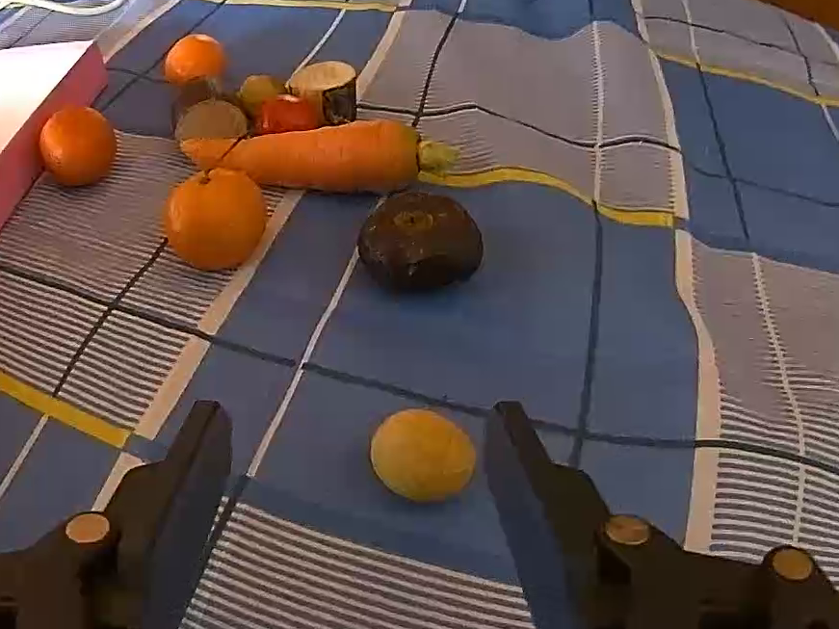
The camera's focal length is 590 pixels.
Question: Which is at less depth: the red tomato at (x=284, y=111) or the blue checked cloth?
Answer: blue checked cloth

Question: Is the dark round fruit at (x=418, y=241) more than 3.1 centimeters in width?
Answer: yes

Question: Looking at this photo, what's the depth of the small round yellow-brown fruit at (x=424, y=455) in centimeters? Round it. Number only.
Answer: 15

